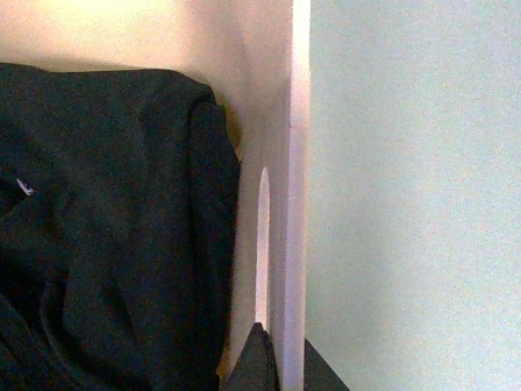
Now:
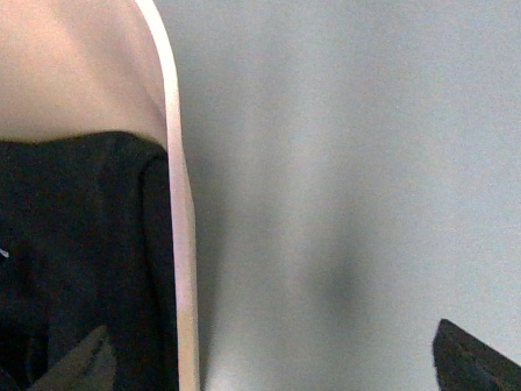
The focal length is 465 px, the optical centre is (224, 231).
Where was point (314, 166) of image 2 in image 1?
[312, 183]
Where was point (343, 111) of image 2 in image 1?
[340, 131]
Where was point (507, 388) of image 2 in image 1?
on the gripper
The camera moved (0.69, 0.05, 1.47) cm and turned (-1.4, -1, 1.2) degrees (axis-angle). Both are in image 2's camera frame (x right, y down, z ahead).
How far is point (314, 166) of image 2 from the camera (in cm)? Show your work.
Same point in image 1: (312, 183)
Lens distortion: small
Corrected for the turn = (312, 183) rotated by (1.4, 1, -1.2) degrees = (320, 169)
Disparity in x = 320 - 314 = 6 px, too small to triangulate
Depth ≈ 33.4 cm
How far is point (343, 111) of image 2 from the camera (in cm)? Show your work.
Same point in image 1: (340, 131)
Lens distortion: small
Corrected for the turn = (340, 131) rotated by (1.4, 1, -1.2) degrees = (347, 116)
Disparity in y = 116 - 111 = 5 px, too small to triangulate
Depth ≈ 33.8 cm
